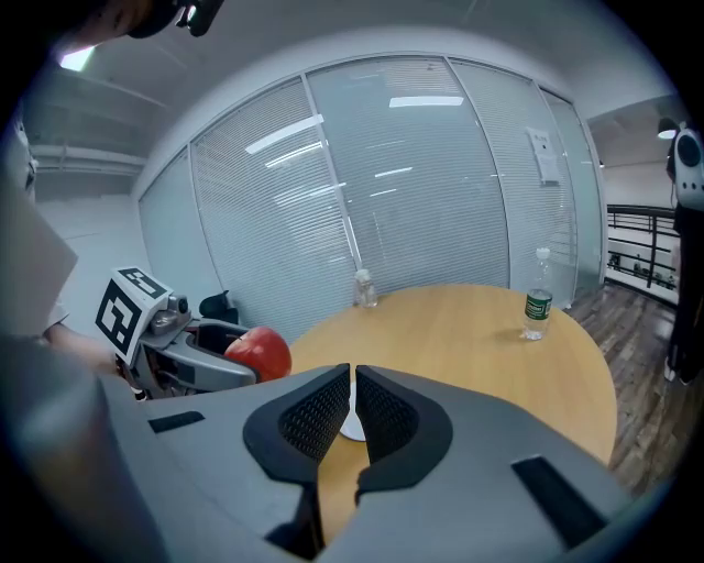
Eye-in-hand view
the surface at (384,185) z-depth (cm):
86
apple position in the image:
(261,353)
